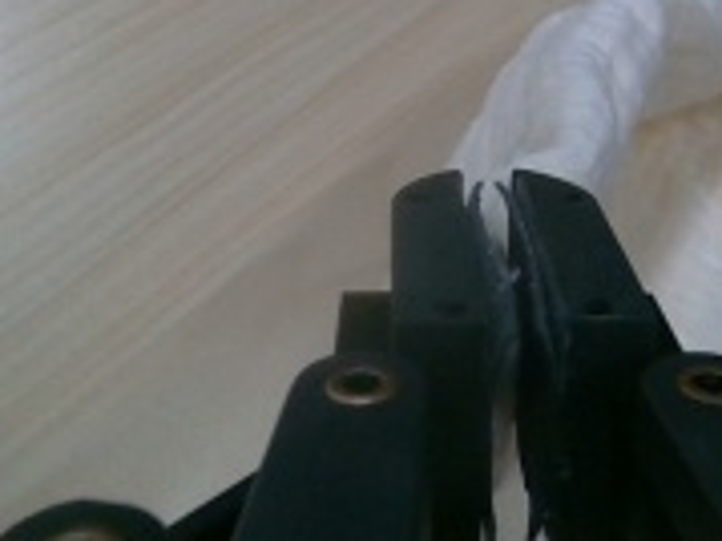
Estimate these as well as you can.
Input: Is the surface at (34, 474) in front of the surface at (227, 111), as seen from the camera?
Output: yep
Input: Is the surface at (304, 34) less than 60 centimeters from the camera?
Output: yep
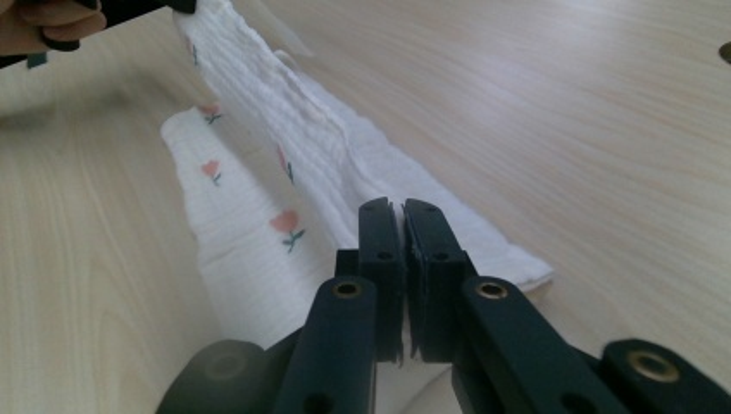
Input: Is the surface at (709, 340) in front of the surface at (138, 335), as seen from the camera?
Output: yep
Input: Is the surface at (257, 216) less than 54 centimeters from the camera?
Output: yep
